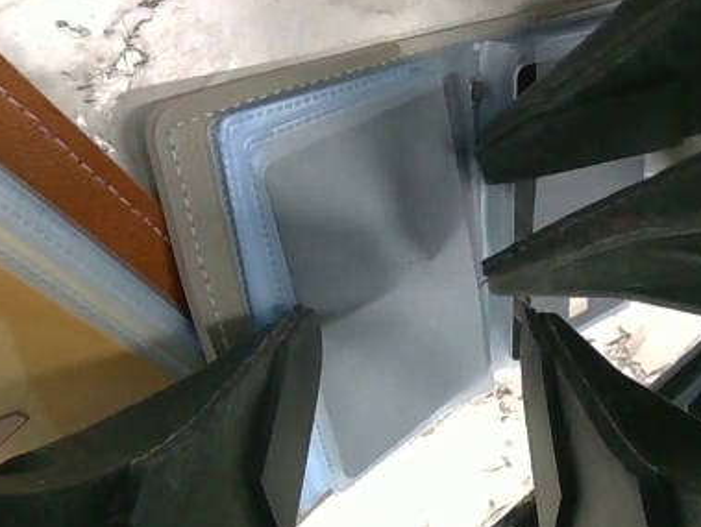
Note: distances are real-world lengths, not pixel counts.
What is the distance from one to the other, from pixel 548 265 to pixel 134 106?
3.21 inches

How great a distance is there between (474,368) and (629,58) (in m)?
0.099

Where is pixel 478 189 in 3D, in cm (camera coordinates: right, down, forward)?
(3.2, -1.8, 17.7)

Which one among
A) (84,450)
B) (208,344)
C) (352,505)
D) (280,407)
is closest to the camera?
(84,450)

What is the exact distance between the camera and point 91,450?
0.275ft

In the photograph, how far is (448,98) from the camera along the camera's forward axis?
0.533 ft

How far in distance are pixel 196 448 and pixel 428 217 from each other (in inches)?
3.79

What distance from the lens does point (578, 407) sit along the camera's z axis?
90 millimetres

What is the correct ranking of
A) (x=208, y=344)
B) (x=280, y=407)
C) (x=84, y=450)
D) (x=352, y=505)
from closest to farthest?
(x=84, y=450), (x=280, y=407), (x=208, y=344), (x=352, y=505)

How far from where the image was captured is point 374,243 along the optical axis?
0.527ft

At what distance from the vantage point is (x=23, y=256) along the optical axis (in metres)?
0.116

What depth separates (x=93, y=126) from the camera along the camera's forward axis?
0.414 feet

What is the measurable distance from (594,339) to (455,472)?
73mm

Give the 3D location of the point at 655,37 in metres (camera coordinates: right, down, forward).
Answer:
(0.055, -0.041, 0.124)

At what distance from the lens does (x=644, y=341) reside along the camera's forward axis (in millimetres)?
283

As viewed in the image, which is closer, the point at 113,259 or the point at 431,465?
the point at 113,259

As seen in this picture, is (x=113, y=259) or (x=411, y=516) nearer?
(x=113, y=259)

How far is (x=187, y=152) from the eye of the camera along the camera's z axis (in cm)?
12.7

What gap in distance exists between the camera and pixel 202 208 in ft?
0.433

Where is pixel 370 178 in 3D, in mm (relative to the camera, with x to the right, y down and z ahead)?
(5, -18, 155)

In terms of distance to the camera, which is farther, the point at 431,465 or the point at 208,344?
the point at 431,465

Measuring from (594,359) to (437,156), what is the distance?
0.234 feet

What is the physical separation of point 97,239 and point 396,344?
76mm
